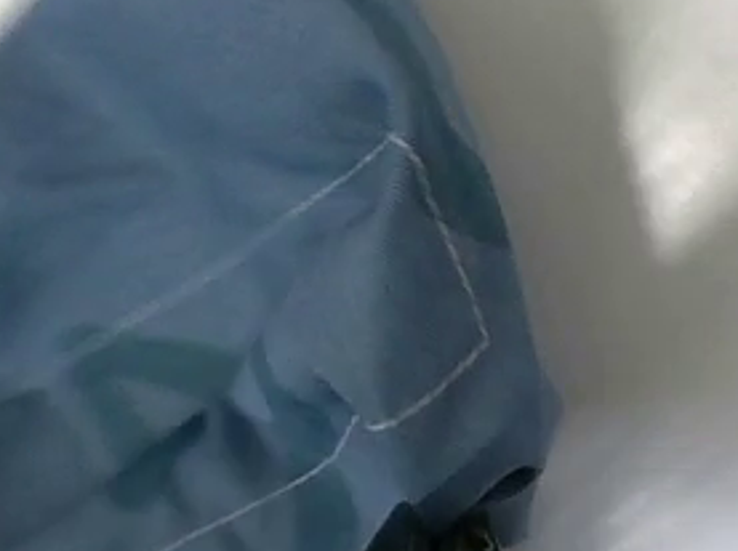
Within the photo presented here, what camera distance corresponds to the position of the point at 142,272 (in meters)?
0.18

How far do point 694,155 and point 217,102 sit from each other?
7.0 cm

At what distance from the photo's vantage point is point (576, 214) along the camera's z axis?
145 mm

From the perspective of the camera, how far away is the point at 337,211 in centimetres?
15.7

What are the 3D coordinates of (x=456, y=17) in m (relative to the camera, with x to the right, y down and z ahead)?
(0.012, -0.034, 0.145)

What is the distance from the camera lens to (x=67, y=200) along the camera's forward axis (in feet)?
0.59

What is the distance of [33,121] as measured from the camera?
0.18 m

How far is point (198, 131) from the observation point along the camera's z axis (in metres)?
0.17

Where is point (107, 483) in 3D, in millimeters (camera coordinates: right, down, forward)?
(-47, 37, 190)

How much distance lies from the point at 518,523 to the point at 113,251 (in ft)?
0.26

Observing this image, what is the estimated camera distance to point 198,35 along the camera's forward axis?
159 millimetres

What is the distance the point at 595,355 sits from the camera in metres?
0.15

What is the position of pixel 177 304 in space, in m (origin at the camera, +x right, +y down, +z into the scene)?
(-0.031, 0.005, 0.175)

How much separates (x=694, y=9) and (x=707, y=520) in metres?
0.07

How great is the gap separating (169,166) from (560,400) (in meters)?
0.07

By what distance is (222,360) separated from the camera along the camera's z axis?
0.17 m

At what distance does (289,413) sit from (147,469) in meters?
0.04
